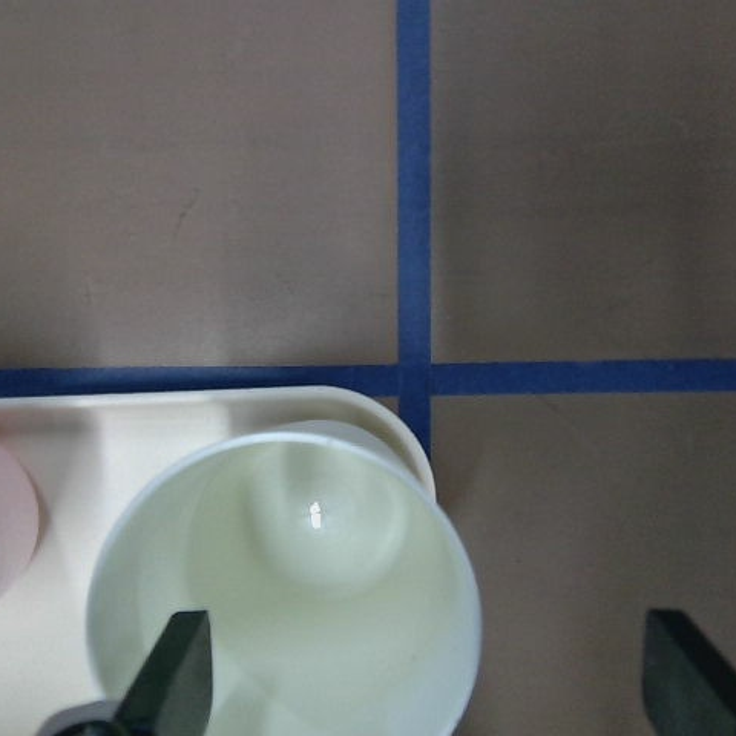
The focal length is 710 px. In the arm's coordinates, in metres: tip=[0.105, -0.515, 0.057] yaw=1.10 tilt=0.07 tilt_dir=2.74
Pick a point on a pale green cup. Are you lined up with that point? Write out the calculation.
Pale green cup: at (301, 597)
Where the gripper would land: (423, 557)
Error right in the picture ≈ -0.038 m
Error up in the picture ≈ -0.015 m
Picture right, in the arm's axes = (cos(yaw), sin(yaw)) = (cos(1.10), sin(1.10)) = (0.454, 0.891)
Picture up, in the arm's axes = (-sin(yaw), cos(yaw)) = (-0.891, 0.454)
Move = error right · picture right + error up · picture up = -0.038 · (0.454, 0.891) + (-0.015) · (-0.891, 0.454) = (-0.004, -0.041) m
Target = tip + move = (0.105, -0.515) + (-0.004, -0.041) = (0.101, -0.556) m
Length of the move = √((-0.004)² + (-0.041)²) = 0.041 m
Lined up (within 0.02 m)? 0.041 ≥ 0.02, so no
